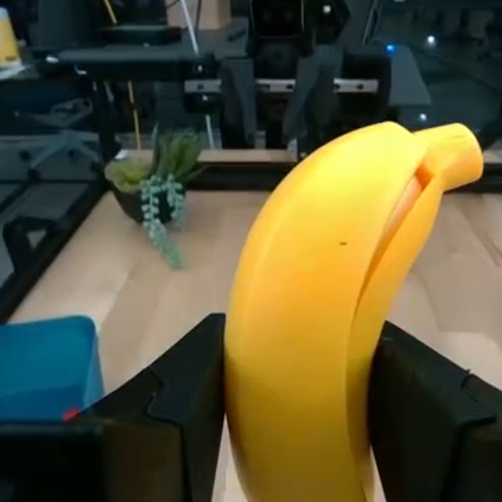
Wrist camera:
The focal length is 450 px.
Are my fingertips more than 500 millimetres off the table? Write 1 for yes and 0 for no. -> 0
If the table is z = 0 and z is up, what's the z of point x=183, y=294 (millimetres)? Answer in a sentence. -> Measured up from the table, point x=183, y=294 is at 0 millimetres.
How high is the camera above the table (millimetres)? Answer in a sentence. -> The camera is 309 millimetres above the table.
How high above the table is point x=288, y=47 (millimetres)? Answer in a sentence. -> Point x=288, y=47 is 236 millimetres above the table.
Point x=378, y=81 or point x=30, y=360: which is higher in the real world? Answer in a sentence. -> The one that's higher is point x=378, y=81.
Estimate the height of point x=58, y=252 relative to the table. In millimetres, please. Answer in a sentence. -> Point x=58, y=252 is 0 millimetres above the table.
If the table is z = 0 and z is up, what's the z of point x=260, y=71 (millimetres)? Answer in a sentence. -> Point x=260, y=71 is 218 millimetres above the table.
